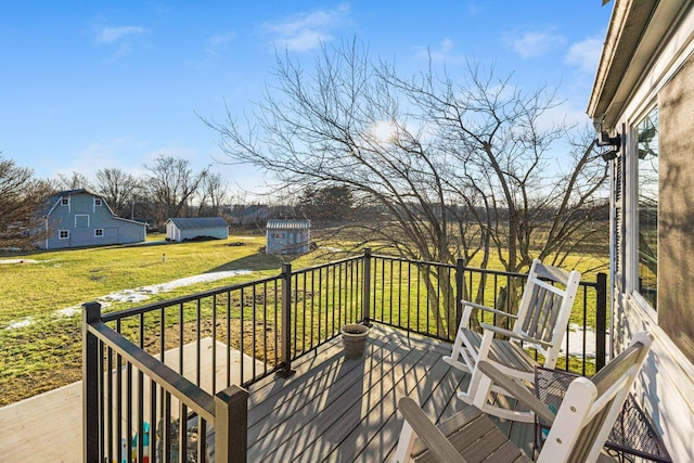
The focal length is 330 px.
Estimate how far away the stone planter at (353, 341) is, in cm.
339.8
